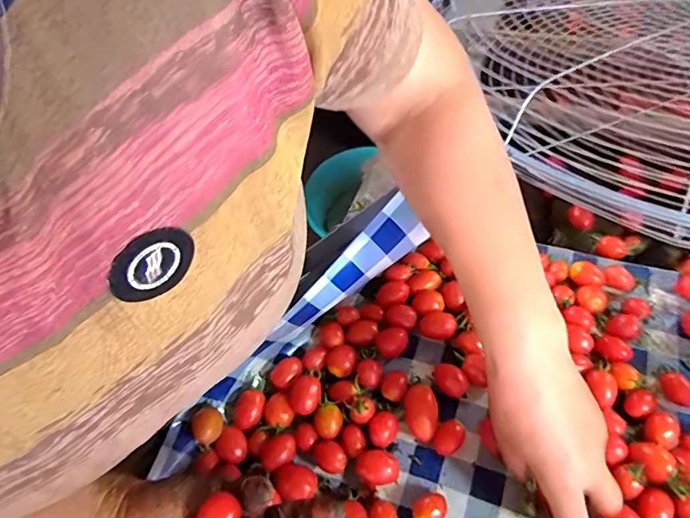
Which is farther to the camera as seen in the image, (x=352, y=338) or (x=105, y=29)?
(x=352, y=338)

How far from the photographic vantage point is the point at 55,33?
0.159m

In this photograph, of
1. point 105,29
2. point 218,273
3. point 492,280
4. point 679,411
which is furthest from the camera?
point 679,411

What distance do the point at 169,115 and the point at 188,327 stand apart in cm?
9.8

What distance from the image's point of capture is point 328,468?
39.6cm

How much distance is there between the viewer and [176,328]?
227 millimetres

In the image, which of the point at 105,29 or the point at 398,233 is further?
the point at 398,233

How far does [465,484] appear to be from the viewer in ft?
1.283

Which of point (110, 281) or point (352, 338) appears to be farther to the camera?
point (352, 338)

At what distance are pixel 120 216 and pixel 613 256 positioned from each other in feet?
1.617

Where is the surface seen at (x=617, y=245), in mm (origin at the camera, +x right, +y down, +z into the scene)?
(287, -14, 516)

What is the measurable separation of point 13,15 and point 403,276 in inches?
15.41

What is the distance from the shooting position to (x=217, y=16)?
17.4cm

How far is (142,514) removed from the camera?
281 millimetres

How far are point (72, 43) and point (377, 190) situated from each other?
0.457 meters

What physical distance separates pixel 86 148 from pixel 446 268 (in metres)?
0.375

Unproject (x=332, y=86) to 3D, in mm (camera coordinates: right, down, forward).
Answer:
(-7, -94, 269)

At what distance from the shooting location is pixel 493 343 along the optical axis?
32.2 cm

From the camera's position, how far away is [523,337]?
313 millimetres

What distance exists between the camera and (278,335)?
0.421 metres

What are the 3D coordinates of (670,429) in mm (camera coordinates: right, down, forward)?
(259, 136, 390)

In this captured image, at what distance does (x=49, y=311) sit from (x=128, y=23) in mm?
113

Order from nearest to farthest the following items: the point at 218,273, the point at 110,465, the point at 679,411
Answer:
the point at 218,273
the point at 110,465
the point at 679,411
